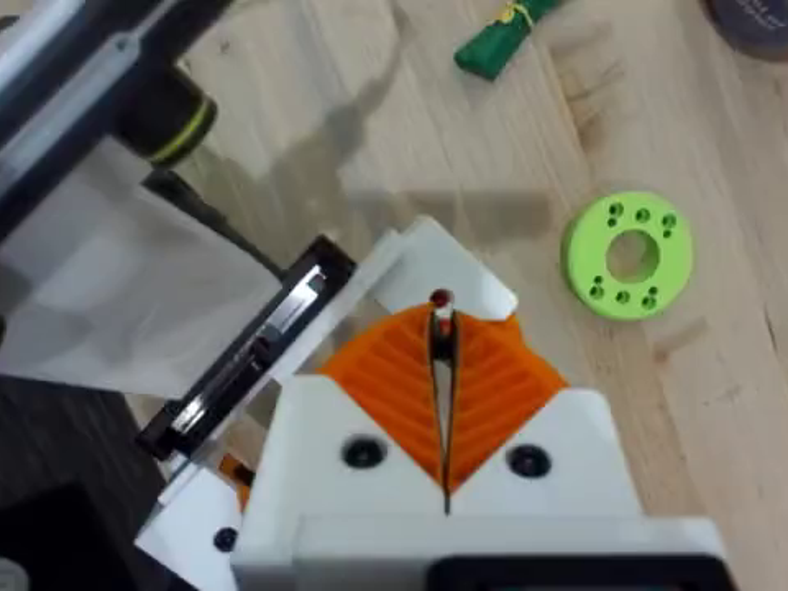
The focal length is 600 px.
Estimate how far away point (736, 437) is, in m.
0.457
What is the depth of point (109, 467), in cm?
131.3
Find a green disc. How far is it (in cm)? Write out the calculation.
Pixel: (629, 293)
Endpoints: (563, 256), (691, 256)
Apparent size = 691 - 563 = 128 px
Physical size ~ 8.9 cm
Depth = focal length * physical size / apparent size = 600 * 8.9 / 128 = 41.7 cm
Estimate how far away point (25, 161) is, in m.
0.107
